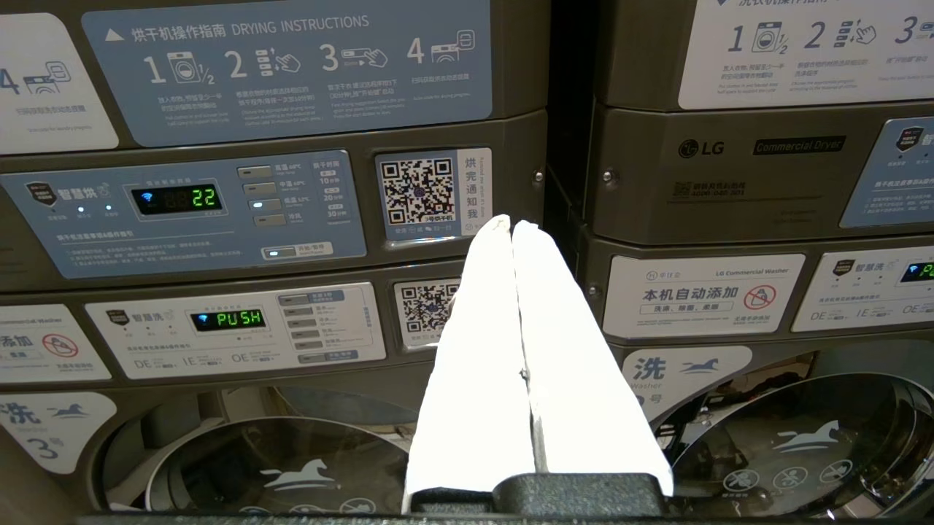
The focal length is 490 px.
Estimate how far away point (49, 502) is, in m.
0.649
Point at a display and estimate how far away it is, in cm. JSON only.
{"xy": [173, 199], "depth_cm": 41.1}
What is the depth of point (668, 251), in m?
0.479
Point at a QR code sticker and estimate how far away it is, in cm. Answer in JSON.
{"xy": [419, 177], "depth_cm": 42.1}
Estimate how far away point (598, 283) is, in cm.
52.0
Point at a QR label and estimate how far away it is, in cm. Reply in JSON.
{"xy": [423, 296], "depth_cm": 49.5}
